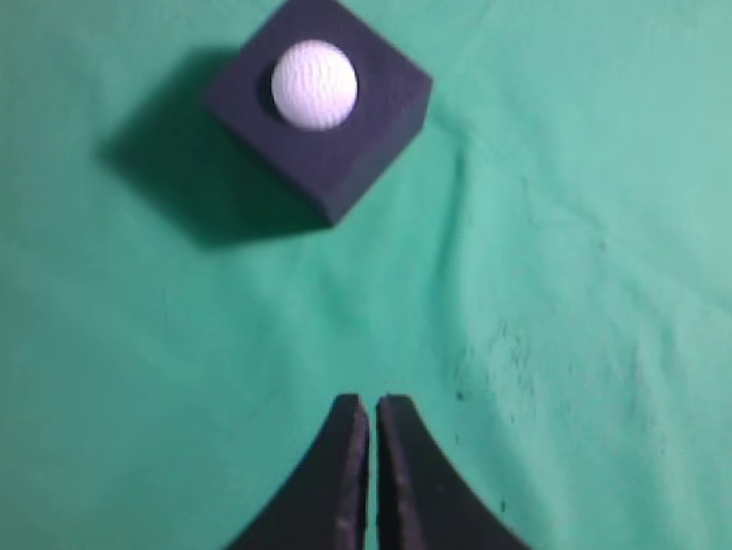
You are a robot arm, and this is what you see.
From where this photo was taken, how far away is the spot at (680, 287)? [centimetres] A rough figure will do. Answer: Approx. 38 centimetres.
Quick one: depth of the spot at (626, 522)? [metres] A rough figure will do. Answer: Approx. 0.37 metres.
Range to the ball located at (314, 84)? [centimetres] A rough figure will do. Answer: Approx. 30 centimetres.
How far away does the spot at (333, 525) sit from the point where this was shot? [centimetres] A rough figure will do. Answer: Approx. 8 centimetres.
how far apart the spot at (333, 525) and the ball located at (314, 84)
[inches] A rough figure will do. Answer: Approx. 10 inches.
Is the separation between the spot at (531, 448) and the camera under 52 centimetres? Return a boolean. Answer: True
